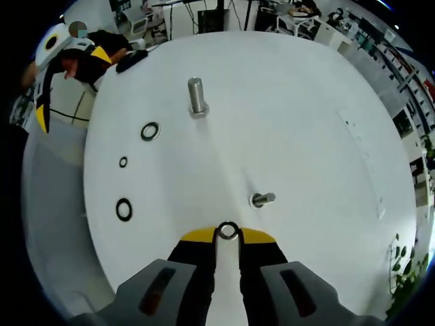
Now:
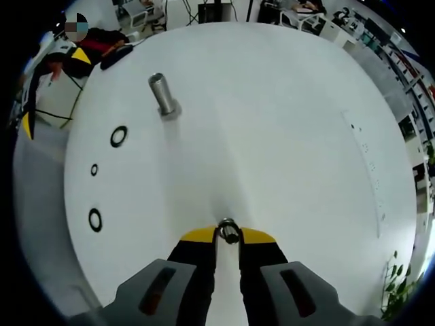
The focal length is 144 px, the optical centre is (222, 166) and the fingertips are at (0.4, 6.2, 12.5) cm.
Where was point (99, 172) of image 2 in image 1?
[129, 164]
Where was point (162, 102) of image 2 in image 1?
[195, 101]
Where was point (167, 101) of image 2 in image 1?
[199, 101]
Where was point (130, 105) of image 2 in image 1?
[157, 104]
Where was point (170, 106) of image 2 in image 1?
[202, 105]
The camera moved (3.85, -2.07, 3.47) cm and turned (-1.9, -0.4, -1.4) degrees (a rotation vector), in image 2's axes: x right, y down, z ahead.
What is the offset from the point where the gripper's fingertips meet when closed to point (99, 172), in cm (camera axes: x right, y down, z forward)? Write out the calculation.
Match in image 1: (129, 164)
Lens distortion: too large to triangulate
Depth by eye ≈ 15.5 cm
Right of the camera ≈ -18.2 cm
Down from the camera ≈ 0.9 cm
From the fingertips = (right, down, depth) - fingertips = (-18.2, 0.9, 15.5) - (0.4, 6.2, 12.5) = (-18.6, -5.3, 3.0) cm
Would the fingertips close on that exact spot? no
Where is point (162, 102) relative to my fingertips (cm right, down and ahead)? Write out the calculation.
Match in image 1: (195, 101)
Lens distortion: too large to triangulate
Depth by eye ≈ 14.9 cm
Right of the camera ≈ -7.2 cm
Down from the camera ≈ -7.6 cm
From the fingertips = (right, down, depth) - fingertips = (-7.2, -7.6, 14.9) - (0.4, 6.2, 12.5) = (-7.6, -13.8, 2.4) cm
Would the fingertips close on that exact spot? no
